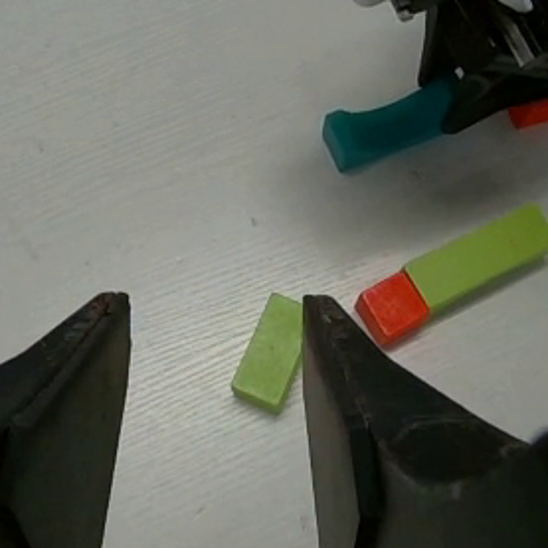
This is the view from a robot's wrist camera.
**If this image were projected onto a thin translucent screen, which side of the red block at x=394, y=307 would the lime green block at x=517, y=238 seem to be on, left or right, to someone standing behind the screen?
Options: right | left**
left

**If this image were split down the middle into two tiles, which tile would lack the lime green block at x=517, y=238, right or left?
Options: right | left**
left

